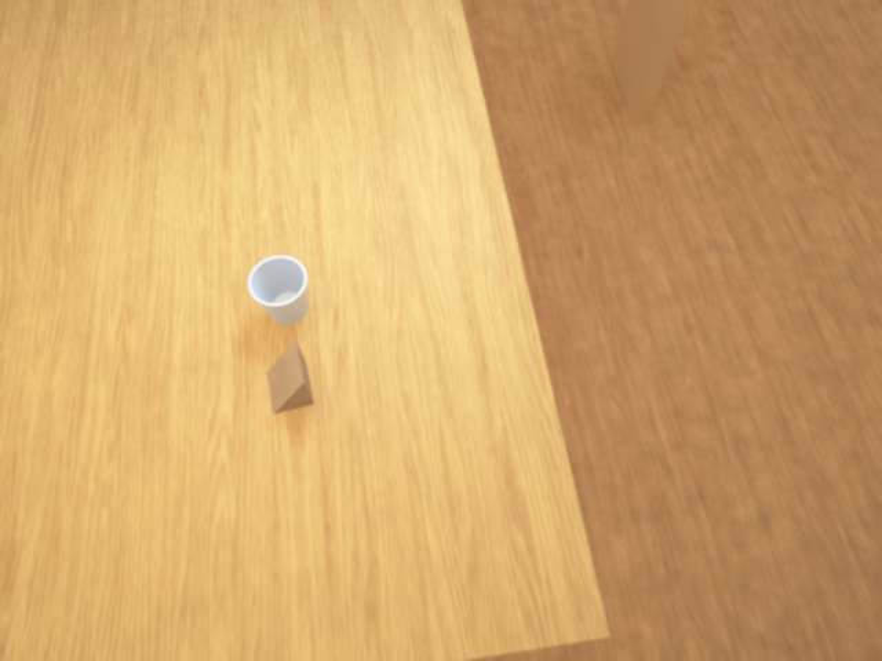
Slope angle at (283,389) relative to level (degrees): 54°
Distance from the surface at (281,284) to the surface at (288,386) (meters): 0.18 metres
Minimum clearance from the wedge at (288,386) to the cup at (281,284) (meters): 0.06 metres
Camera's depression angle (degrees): 63°
